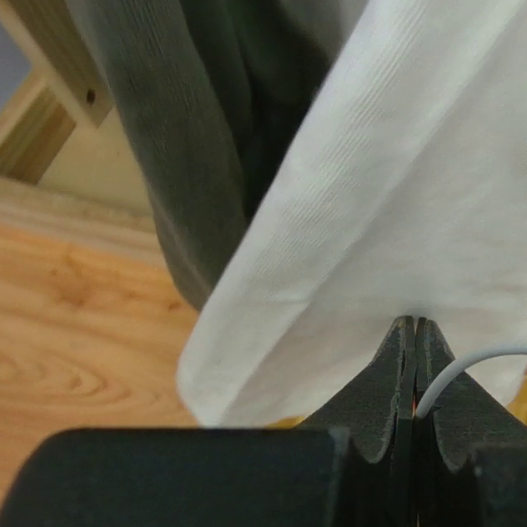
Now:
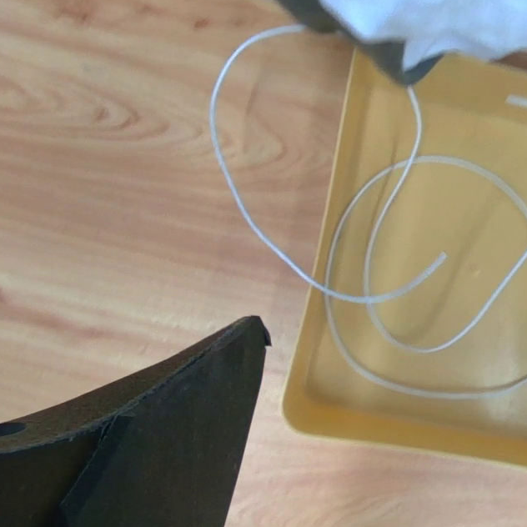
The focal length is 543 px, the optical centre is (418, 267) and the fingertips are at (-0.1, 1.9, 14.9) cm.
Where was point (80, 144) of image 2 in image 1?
[51, 409]
